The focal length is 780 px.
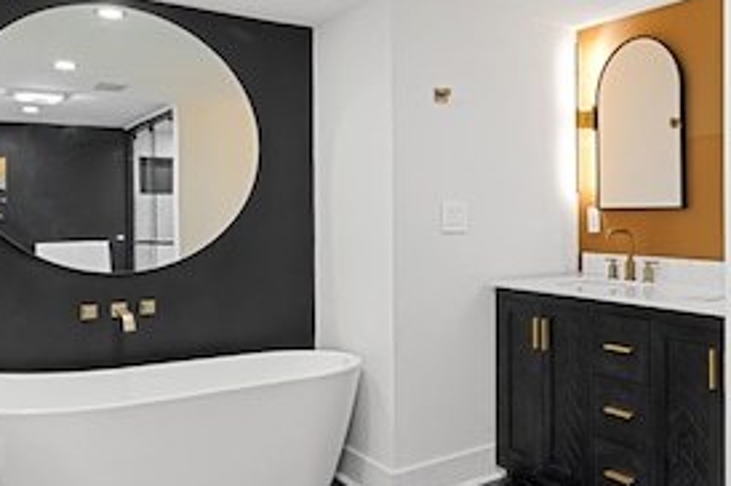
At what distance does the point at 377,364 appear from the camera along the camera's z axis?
12.2 ft

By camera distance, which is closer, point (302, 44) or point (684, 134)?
point (684, 134)

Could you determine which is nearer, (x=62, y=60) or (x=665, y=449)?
(x=665, y=449)

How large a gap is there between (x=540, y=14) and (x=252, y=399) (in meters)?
2.29

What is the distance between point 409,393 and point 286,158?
145 cm

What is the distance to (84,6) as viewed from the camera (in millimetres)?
3930

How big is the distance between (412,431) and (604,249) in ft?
4.44

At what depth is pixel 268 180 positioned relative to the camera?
14.0 feet

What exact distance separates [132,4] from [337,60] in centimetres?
95

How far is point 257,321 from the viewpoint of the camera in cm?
426

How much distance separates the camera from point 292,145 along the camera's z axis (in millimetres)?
4318

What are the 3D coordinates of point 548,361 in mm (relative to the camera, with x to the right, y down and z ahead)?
(823, 533, 3416)

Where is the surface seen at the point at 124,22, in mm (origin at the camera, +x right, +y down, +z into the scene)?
(-1065, -1032, 4005)

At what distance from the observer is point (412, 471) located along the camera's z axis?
11.8 feet

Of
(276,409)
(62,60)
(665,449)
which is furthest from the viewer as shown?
(62,60)

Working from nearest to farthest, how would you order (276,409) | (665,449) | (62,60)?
(665,449) < (276,409) < (62,60)

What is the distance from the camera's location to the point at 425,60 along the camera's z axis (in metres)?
3.65

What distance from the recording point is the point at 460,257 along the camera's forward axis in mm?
3758

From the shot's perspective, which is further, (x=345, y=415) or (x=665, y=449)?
(x=345, y=415)

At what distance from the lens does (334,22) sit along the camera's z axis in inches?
163

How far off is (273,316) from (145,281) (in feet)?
2.05

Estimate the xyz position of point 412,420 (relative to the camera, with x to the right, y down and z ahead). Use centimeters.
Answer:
(23, 81, 362)

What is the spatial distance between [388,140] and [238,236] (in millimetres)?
1036
